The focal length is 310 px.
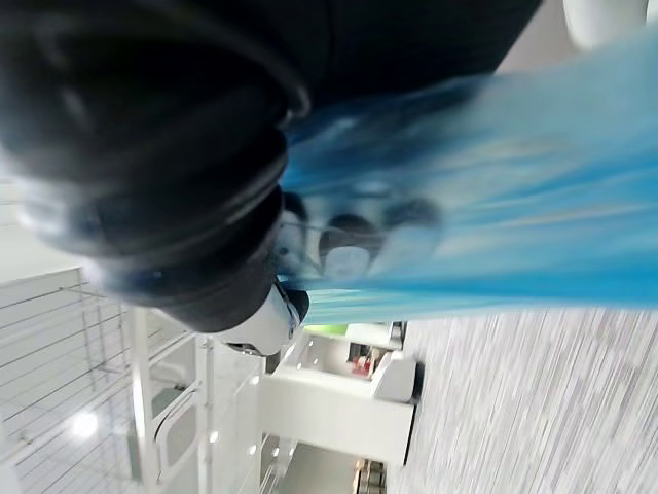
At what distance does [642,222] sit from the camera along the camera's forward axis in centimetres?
11.4

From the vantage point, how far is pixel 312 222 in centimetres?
10.0

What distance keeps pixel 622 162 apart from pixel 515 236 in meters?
0.038

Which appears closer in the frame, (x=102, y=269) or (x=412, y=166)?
(x=102, y=269)

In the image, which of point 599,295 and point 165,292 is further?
point 599,295

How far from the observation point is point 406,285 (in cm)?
12.6

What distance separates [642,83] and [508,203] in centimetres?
4.5

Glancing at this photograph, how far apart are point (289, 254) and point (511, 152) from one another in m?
0.079

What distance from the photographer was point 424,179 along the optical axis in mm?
94

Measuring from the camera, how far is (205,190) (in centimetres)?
5.0

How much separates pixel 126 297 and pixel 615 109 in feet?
0.448

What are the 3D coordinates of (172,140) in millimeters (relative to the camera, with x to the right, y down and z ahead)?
(-21, -17, 44)

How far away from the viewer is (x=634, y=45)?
7.8 cm

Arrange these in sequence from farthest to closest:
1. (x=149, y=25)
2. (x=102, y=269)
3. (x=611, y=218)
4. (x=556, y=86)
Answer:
(x=611, y=218)
(x=556, y=86)
(x=102, y=269)
(x=149, y=25)

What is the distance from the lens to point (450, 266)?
0.128 meters

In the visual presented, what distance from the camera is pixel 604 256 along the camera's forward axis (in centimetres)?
12.5

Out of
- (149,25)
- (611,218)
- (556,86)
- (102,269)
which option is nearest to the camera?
(149,25)

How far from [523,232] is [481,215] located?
0.021m

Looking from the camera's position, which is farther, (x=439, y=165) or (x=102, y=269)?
(x=439, y=165)

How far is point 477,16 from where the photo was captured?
1.83 inches

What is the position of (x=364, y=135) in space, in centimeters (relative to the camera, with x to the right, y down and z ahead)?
(1.1, -3.2, 8.0)

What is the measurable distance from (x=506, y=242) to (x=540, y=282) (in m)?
0.032

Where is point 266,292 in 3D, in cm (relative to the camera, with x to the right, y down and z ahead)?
(-1.7, 1.0, 9.7)
